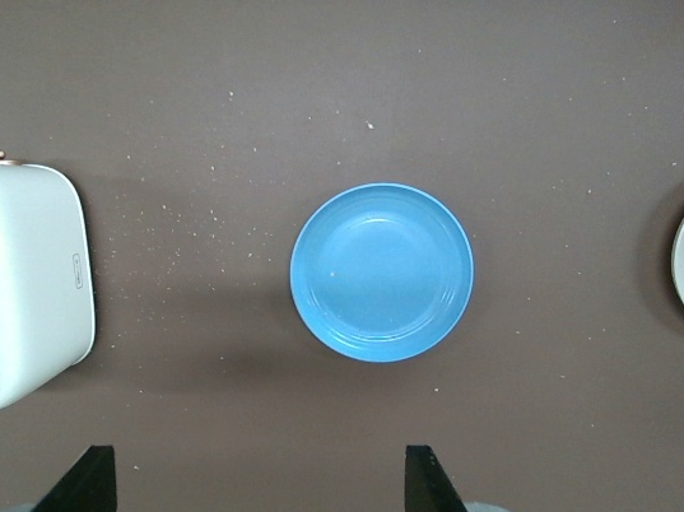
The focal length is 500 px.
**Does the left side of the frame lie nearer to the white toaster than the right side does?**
yes

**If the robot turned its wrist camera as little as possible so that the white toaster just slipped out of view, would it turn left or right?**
right

